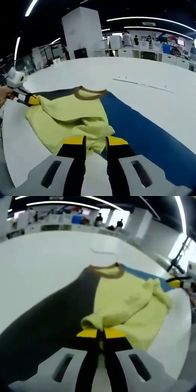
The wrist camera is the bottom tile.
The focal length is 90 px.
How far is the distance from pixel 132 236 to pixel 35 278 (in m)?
4.529

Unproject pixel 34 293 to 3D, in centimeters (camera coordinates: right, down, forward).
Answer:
(-13.1, 0.0, 14.5)

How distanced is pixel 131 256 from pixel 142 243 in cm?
482.4

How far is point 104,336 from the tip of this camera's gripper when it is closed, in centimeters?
2.7

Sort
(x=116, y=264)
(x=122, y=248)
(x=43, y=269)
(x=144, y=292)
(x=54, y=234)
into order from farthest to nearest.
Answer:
(x=122, y=248) > (x=54, y=234) > (x=116, y=264) > (x=144, y=292) > (x=43, y=269)

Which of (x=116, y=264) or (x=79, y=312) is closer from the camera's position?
(x=79, y=312)

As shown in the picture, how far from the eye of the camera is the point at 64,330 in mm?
118

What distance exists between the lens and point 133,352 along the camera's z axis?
5.9 centimetres

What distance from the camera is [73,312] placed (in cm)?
14.4

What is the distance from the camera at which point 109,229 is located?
2133 mm

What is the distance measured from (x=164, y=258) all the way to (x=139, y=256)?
89.74 inches

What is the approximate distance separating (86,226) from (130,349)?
2450 millimetres

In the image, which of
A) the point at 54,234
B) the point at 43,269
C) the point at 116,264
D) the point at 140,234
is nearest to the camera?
the point at 43,269

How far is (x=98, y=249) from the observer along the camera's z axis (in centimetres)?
41.3

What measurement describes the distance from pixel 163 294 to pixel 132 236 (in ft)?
14.390

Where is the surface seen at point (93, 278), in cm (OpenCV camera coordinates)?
(-1.1, -4.1, 22.5)

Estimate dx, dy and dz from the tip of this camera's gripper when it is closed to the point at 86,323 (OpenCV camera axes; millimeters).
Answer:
(-16, -7, -13)

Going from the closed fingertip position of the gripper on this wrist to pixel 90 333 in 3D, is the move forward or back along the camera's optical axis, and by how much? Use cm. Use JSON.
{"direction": "back", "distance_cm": 2.7}

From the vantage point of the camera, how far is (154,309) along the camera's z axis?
206 millimetres

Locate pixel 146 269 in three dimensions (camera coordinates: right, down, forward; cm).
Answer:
(28.4, -14.7, 44.0)

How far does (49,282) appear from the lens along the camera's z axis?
0.176 metres

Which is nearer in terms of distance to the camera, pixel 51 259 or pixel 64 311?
pixel 64 311

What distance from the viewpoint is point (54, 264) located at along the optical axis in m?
0.225

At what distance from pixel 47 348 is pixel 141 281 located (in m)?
0.332

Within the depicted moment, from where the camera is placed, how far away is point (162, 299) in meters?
0.226

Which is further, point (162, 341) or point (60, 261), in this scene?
point (60, 261)

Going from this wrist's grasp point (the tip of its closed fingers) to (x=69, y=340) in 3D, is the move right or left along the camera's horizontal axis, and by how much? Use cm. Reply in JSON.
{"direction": "left", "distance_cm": 4.3}
